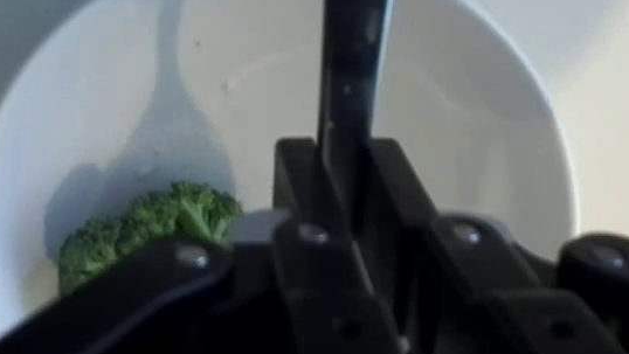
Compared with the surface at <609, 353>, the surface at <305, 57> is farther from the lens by 196 mm.
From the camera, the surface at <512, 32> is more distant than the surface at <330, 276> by 193 mm.
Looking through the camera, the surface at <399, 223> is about 142 mm away.
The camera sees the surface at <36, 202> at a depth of 284 mm.
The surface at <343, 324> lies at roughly 102 mm from the camera.
